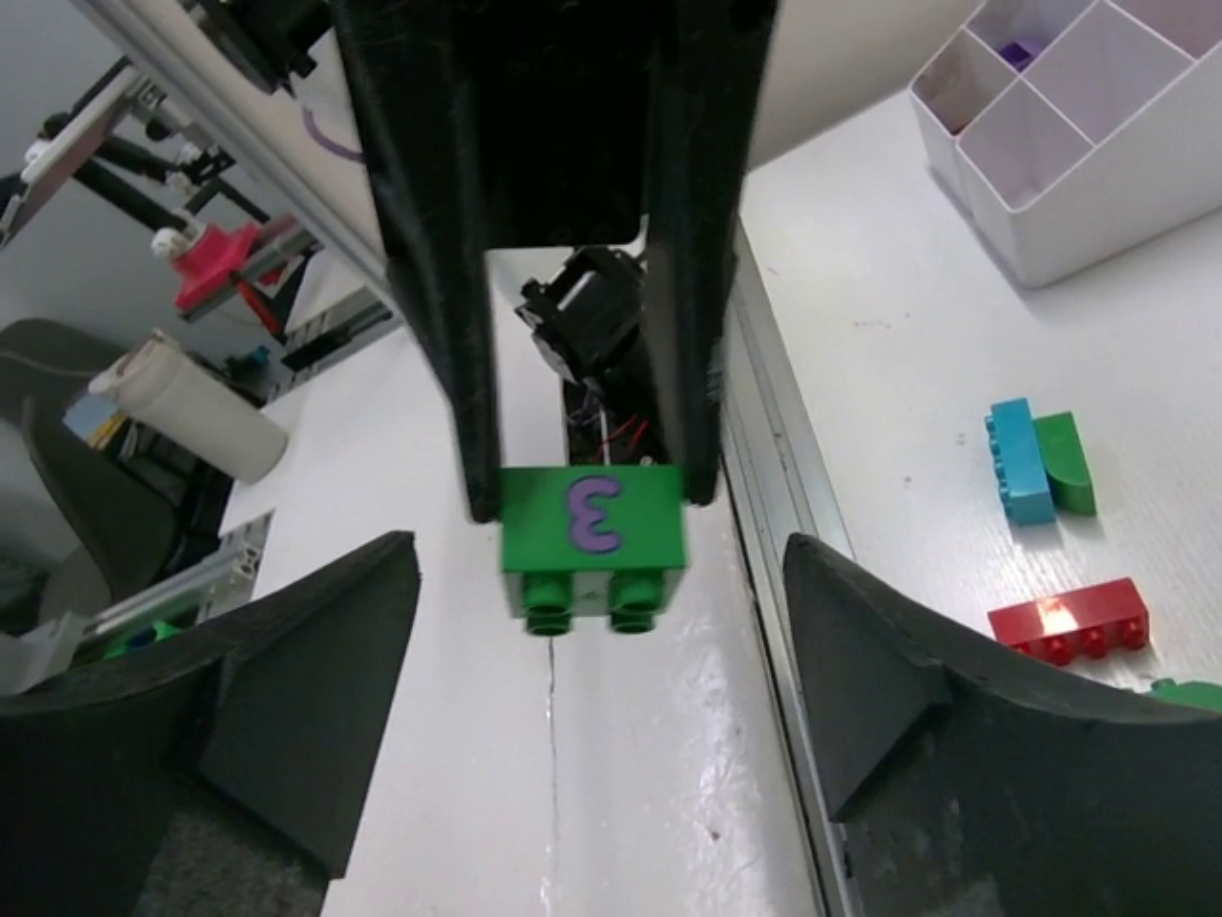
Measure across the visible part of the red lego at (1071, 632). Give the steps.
Physical span ~ 2.9 cm
Opposite edges: (1063, 595), (1077, 654)
Span in pixels = sqrt((1077 - 1063)**2 + (654 - 595)**2) = 61 px
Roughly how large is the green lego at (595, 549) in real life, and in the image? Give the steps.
Physical span ~ 3.0 cm
Opposite edges: (502, 552), (684, 548)
Span in pixels = sqrt((684 - 502)**2 + (552 - 548)**2) = 182 px
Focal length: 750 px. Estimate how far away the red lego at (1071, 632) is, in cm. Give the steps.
Depth = focal length * physical span / span in pixels = 750 * 2.9 / 61 = 35.7 cm
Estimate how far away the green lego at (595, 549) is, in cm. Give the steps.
Depth = focal length * physical span / span in pixels = 750 * 3.0 / 182 = 12.4 cm
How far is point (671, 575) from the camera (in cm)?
12.8
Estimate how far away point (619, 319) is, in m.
0.521
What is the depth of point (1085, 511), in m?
0.389
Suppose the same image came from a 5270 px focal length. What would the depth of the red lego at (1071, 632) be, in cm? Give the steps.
Depth = focal length * physical span / span in pixels = 5270 * 2.9 / 61 = 250.5 cm
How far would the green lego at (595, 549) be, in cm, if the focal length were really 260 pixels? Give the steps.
Depth = focal length * physical span / span in pixels = 260 * 3.0 / 182 = 4.3 cm
